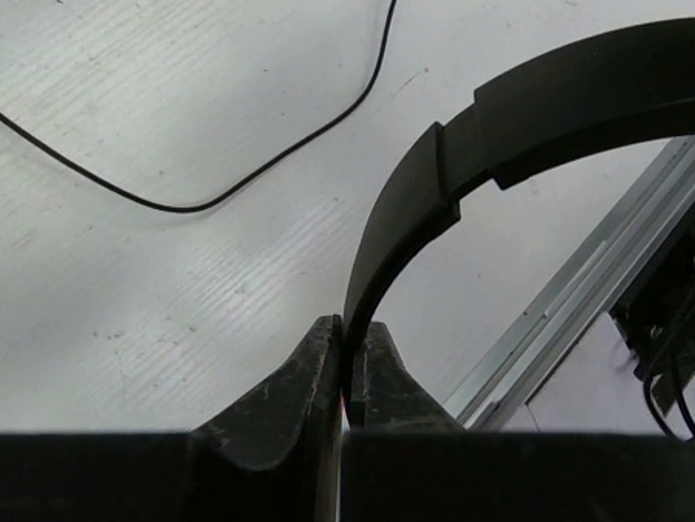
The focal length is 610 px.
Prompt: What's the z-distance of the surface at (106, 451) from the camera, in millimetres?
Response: 35

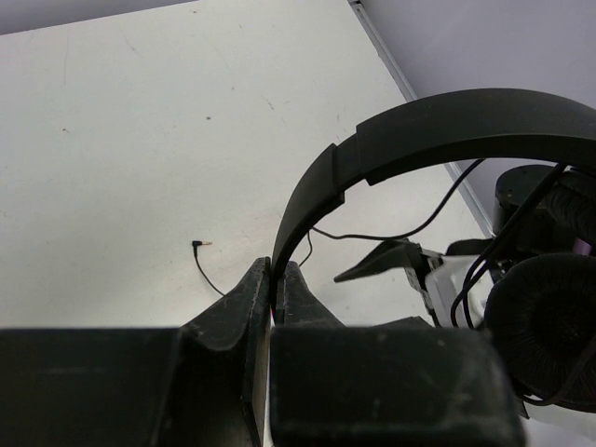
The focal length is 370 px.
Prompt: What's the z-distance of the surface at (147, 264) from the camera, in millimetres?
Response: 511

